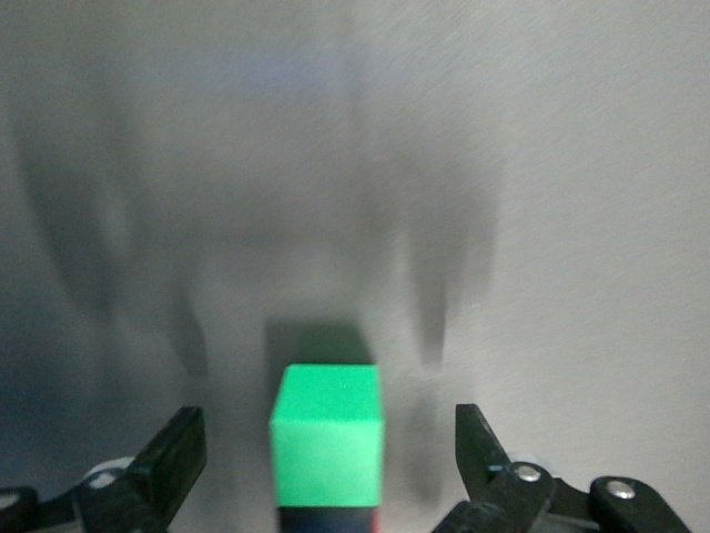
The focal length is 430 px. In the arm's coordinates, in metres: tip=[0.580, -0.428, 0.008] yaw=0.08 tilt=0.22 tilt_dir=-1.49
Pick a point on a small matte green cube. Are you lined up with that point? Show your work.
Small matte green cube: at (326, 424)
Going straight down, the gripper lands at: (331, 433)
Error right in the picture ≈ 0.001 m
Error up in the picture ≈ 0.023 m
Picture right, in the arm's axes = (cos(yaw), sin(yaw)) = (cos(0.08), sin(0.08)) = (0.997, 0.080)
Picture up, in the arm's axes = (-sin(yaw), cos(yaw)) = (-0.080, 0.997)
Move = error right × picture right + error up × picture up = 0.001 × (0.997, 0.080) + 0.023 × (-0.080, 0.997) = (-0.001, 0.023) m
New position = tip + move = (0.580, -0.428) + (-0.001, 0.023) = (0.579, -0.405) m
Distance to move = √((-0.001)² + 0.023²) = 0.023 m
Lined up (within 0.02 m)? 0.023 ≥ 0.02, so no
